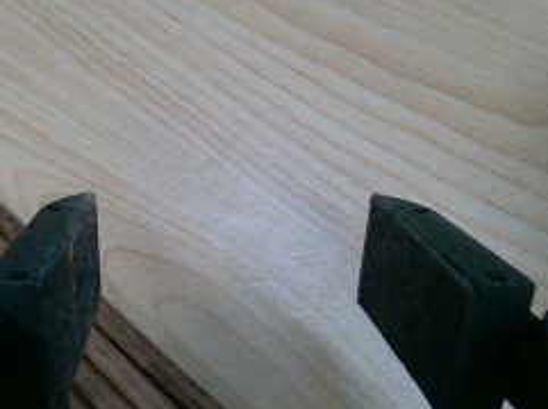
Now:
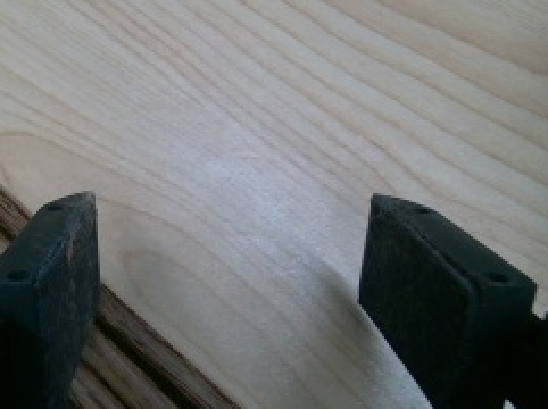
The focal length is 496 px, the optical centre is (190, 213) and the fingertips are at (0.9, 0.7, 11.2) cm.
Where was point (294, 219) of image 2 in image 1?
[305, 265]
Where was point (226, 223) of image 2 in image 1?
[244, 271]
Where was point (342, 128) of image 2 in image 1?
[346, 181]
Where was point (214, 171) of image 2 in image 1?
[233, 224]
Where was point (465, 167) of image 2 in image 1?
[460, 213]
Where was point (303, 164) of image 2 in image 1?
[312, 216]
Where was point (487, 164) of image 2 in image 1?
[481, 210]
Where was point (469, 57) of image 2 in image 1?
[462, 112]
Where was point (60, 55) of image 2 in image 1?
[96, 125]
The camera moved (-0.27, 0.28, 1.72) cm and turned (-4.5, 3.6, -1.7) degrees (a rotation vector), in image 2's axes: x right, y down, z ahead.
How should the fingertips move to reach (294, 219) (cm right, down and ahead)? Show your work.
Same point in image 1: (305, 265)
Lens distortion: small
With the camera's turn undone = (305, 265) rotated by (4.5, -3.6, 1.7) degrees = (271, 228)
Shift in x = 271 - 294 = -23 px
Pixels from centre = 271 - 190 = 81 px
Depth = (focal length * move right - pixels from centre * move ahead) / shift = (496 * (-0.27) - 81 * 1.72) / (-23) = (-133.92 - 139.32) / (-23) = -273.24 / (-23) = 11.9 cm
Right of the camera = (x - centre x) * depth / focal length = (294 - 190) * 11.9 / 496 = 2.5 cm
Down from the camera = (y - centre y) * depth / focal length = (219 - 213) * 11.9 / 496 = 0.1 cm
Offset = (right, down, depth) - fingertips = (2.5, 0.1, 11.9) - (0.9, 0.7, 11.2) = (1.6, -0.6, 0.7) cm
Between the fingers? maybe
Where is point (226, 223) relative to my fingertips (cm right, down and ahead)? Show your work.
Same point in image 1: (244, 271)
Lens distortion: small
With the camera's turn undone = (244, 271) rotated by (4.5, -3.6, 1.7) degrees = (211, 233)
Shift in x = 211 - 226 = -15 px
Pixels from centre = 211 - 190 = 21 px
Depth = (focal length * move right - pixels from centre * move ahead) / shift = (496 * (-0.27) - 21 * 1.72) / (-15) = (-133.92 - 36.12) / (-15) = -170.04 / (-15) = 11.3 cm
Right of the camera = (x - centre x) * depth / focal length = (226 - 190) * 11.3 / 496 = 0.8 cm
Down from the camera = (y - centre y) * depth / focal length = (223 - 213) * 11.3 / 496 = 0.2 cm
Offset = (right, down, depth) - fingertips = (0.8, 0.2, 11.3) - (0.9, 0.7, 11.2) = (-0.1, -0.5, 0.1) cm
Between the fingers? yes
